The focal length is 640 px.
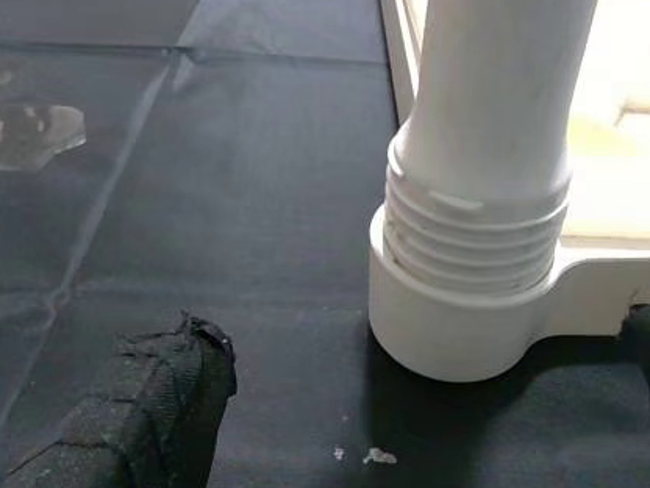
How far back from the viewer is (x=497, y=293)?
16.3 cm

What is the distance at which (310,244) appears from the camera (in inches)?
9.30

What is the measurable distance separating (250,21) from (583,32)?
1.014ft

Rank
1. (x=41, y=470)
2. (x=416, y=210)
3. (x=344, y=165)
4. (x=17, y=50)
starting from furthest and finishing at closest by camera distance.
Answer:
(x=17, y=50), (x=344, y=165), (x=416, y=210), (x=41, y=470)

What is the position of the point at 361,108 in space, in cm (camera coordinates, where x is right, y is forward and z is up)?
(1.9, 32.3, 6.8)

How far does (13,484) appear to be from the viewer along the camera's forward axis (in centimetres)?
6.3

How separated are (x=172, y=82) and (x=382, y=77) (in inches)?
4.38

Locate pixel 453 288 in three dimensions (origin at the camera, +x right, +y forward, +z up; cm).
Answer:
(3.4, 16.3, -1.2)

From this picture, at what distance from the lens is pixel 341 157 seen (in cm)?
28.6

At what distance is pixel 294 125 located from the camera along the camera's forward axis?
308mm

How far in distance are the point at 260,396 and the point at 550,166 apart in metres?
0.102

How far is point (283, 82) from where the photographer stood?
1.126 feet

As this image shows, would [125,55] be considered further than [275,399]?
Yes

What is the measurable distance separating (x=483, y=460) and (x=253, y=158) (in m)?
0.169

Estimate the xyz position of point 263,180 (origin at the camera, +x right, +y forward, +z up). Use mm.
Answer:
(-25, 270, 26)

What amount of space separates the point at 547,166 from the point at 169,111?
0.214m

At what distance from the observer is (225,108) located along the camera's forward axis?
0.319 m

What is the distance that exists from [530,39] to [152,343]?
9.7 centimetres

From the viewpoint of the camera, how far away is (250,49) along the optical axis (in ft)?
1.232

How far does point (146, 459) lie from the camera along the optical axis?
0.230ft

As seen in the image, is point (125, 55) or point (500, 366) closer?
point (500, 366)

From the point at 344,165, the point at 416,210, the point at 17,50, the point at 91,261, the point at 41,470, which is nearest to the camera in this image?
the point at 41,470

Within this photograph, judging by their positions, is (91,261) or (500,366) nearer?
(500,366)
